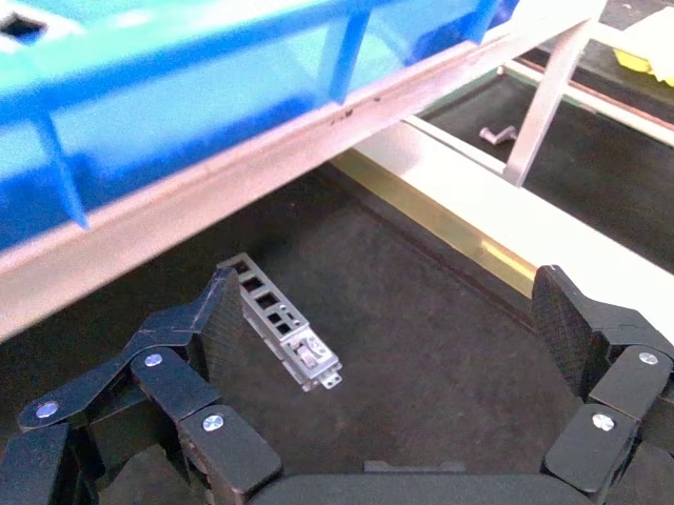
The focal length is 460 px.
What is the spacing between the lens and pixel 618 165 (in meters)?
1.225

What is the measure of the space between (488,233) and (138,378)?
452 millimetres

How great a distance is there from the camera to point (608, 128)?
1.348 metres

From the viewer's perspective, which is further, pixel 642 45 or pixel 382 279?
pixel 642 45

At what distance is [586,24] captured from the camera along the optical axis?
1.639 ft

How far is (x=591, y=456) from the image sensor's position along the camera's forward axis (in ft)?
0.241

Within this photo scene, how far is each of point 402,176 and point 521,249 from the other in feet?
0.528

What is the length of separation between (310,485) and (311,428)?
0.259 m

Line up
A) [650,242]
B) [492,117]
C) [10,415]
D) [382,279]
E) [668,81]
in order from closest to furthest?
[10,415] → [382,279] → [668,81] → [650,242] → [492,117]

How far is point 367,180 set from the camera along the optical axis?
49.9cm

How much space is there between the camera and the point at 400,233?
0.452 meters

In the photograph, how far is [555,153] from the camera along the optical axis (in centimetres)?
121.0

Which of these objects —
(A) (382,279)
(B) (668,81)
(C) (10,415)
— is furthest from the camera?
(B) (668,81)

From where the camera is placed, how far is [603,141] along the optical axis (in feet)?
4.260

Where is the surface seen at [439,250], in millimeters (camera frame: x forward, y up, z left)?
(438, 1, -99)

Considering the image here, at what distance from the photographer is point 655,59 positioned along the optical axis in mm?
749

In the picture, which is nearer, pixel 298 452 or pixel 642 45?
pixel 298 452

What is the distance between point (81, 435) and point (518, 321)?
375 millimetres

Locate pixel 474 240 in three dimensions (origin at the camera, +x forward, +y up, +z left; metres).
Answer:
(0.455, 0.012, -0.139)

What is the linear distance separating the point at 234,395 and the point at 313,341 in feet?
0.228

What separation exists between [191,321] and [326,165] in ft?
1.317

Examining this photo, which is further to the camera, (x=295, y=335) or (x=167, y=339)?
(x=295, y=335)

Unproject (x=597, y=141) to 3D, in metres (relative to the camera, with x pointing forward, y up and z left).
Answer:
(1.292, 0.323, -0.758)
